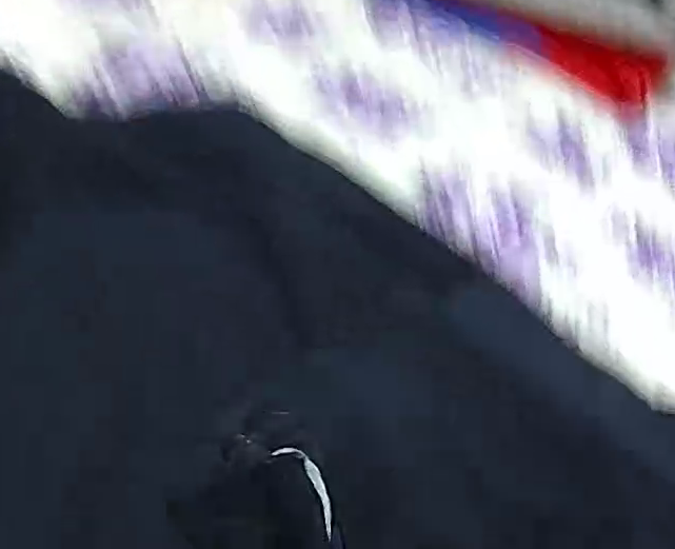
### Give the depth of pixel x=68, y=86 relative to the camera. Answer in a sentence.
By my estimate, pixel x=68, y=86 is 26.6 centimetres from the camera.

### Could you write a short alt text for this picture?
Dark navy fabric with a curved pale strip lies against a blurry white and purple patterned background.

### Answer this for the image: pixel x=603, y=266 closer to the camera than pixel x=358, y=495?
no

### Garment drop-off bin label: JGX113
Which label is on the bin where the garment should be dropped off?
The garment drop-off bin is labeled JGX113.

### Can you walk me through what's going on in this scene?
A large piece of dark fabric, possibly a garment, fills much of the view and has a thin curved strip on it. Behind it is a motion-blurred patterned surface, with a blurry, brightly colored object near the top edge.

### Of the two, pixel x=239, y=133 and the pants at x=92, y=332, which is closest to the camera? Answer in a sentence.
Pixel x=239, y=133 and the pants at x=92, y=332 differ in depth, and the closer of them is the pants at x=92, y=332.

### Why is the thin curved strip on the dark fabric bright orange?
It isn't orange; it's whitish.

